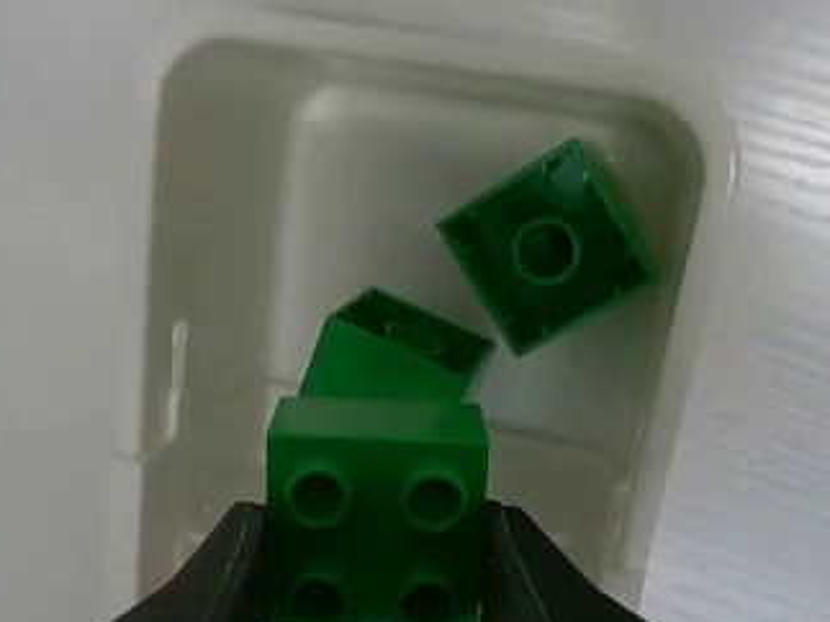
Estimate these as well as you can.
Input: An instruction says 'move ___ from the small green brick at pixel (381, 348) to reach the green lego at pixel (546, 245)' in the camera's view. Which word would make it wrong, right or left?
A) right
B) left
Output: B)
Input: If this photo were rotated 90 degrees counterclockwise, would the green lego at pixel (546, 245) end up nearer the top or bottom?
A) bottom
B) top
Output: B)
